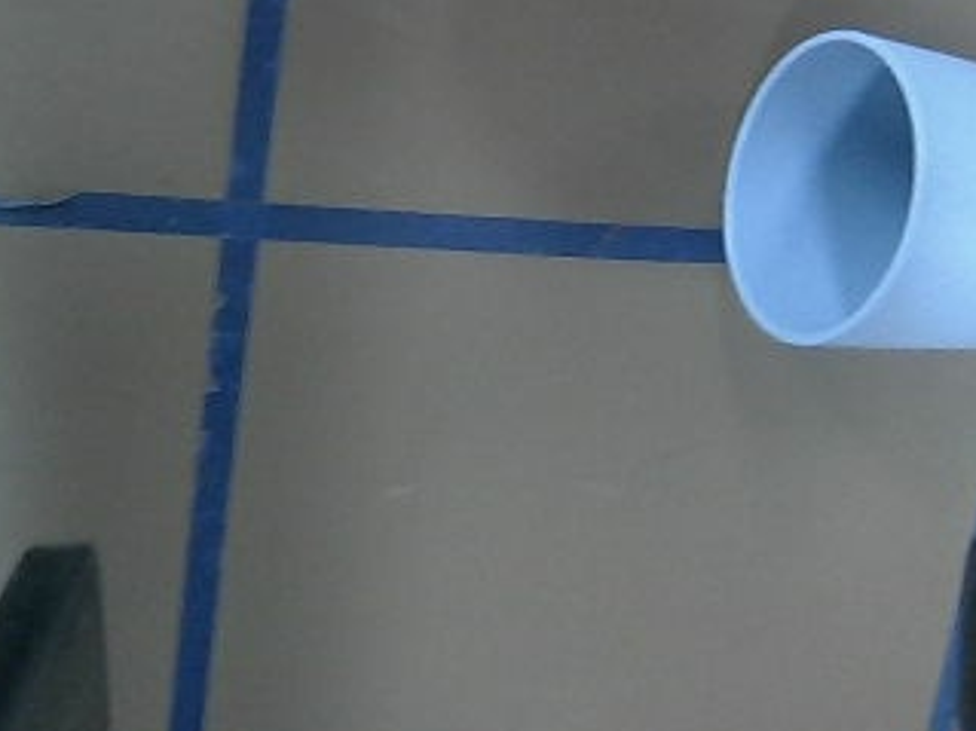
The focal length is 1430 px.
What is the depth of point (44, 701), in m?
0.123
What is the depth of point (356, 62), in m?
0.362
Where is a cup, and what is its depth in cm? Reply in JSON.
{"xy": [928, 200], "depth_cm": 31.7}
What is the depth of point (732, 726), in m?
0.438
